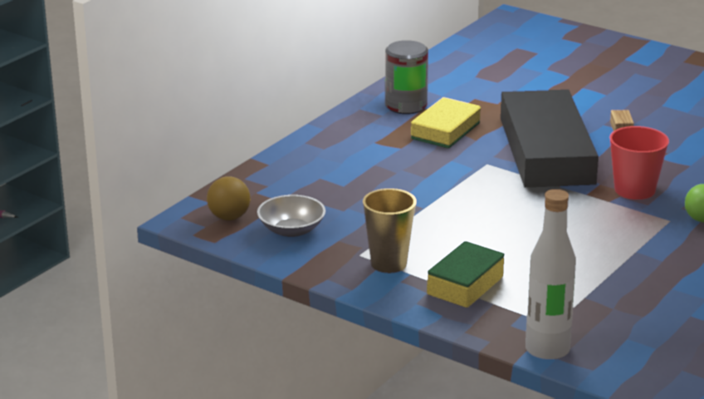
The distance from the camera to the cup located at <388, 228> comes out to 2.35 m.
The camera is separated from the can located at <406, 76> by 2.83 m.
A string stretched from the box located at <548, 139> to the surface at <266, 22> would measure 0.51 m.
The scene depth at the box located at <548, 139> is 2.66 m.
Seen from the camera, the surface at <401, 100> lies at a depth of 2.85 m.
